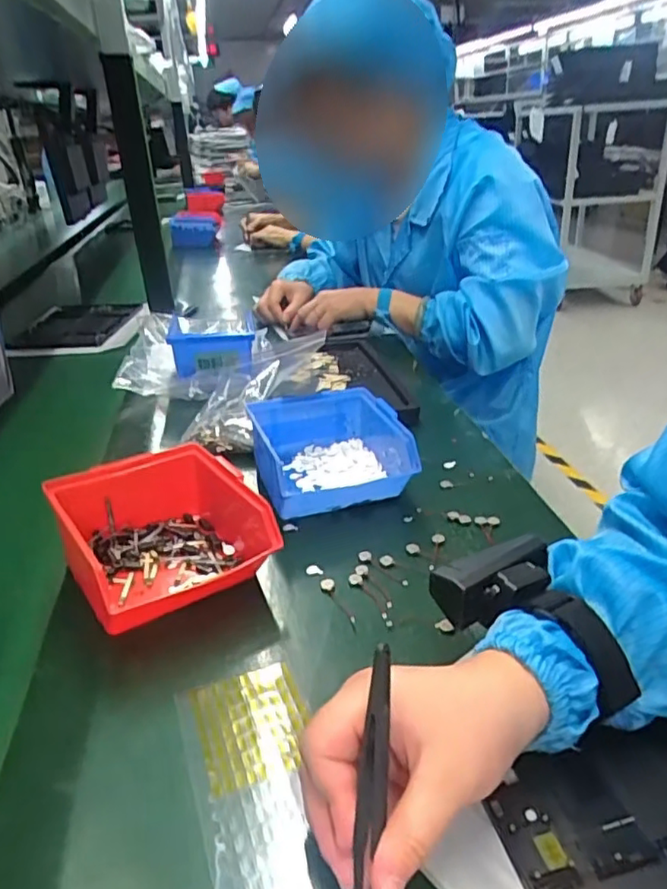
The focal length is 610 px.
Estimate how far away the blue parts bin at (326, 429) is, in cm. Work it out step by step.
Endpoints: (256, 471), (415, 439)
Actual span ~ 14.6 cm
Apparent span = sqrt((415 - 256)**2 + (471 - 439)**2) = 162 px
Distance from the camera = focal length * actual span / apparent span = 610 * 14.6 / 162 = 55.0 cm
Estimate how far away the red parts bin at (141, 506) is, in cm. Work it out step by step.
Endpoints: (75, 582), (269, 504)
Actual span ~ 15.2 cm
Apparent span = sqrt((269 - 75)**2 + (582 - 504)**2) = 209 px
Distance from the camera = focal length * actual span / apparent span = 610 * 15.2 / 209 = 44.4 cm
